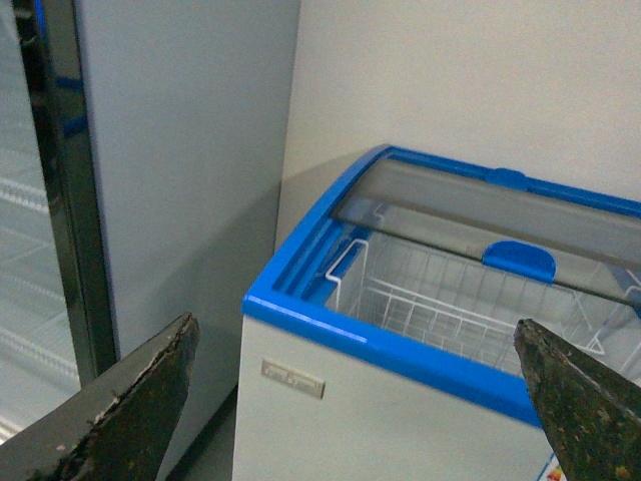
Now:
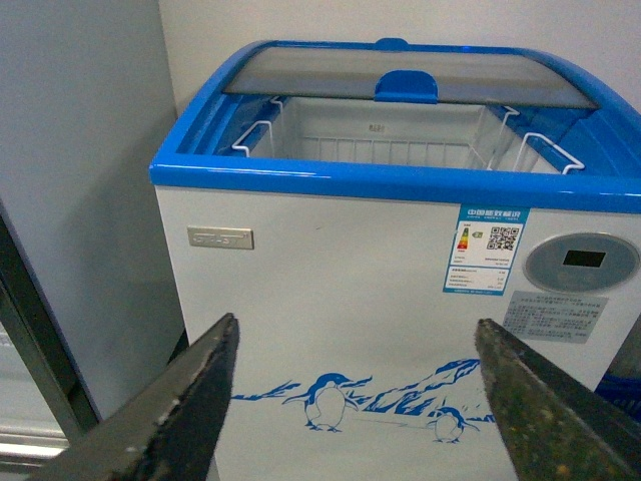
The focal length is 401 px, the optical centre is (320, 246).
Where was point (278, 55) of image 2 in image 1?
[391, 173]
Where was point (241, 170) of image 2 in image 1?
[328, 326]
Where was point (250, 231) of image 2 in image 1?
[323, 383]
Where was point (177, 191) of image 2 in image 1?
[263, 326]
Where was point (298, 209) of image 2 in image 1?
[376, 381]
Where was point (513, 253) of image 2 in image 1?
out of view
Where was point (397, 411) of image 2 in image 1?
out of view
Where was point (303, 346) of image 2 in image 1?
out of view
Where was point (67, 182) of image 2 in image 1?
[170, 255]
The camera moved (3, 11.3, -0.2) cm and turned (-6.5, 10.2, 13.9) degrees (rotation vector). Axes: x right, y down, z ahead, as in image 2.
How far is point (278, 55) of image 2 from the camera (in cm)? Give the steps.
Match in image 1: (391, 173)
Lens distortion: small
Without the rotation = (391, 173) rotated by (6.5, -10.2, -13.9) degrees = (295, 120)
Shift in y = 120 - 55 = 65 px
Pixels from centre = 120 - 246 = -126 px
Depth = (focal length * move down - pixels from centre * move ahead) / shift = (401 * 11.3 - (-126) * (-0.2)) / 65 = (4531.3 - 25.2) / 65 = 4506.1 / 65 = 69.3 cm
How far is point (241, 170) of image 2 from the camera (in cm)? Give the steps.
Match in image 1: (328, 326)
Lens distortion: small
Without the rotation = (328, 326) rotated by (6.5, -10.2, -13.9) degrees = (271, 285)
Shift in y = 285 - 170 = 115 px
Pixels from centre = 285 - 246 = 39 px
Depth = (focal length * move down - pixels from centre * move ahead) / shift = (401 * 11.3 - 39 * (-0.2)) / 115 = (4531.3 - (-7.8)) / 115 = 4539.1 / 115 = 39.5 cm
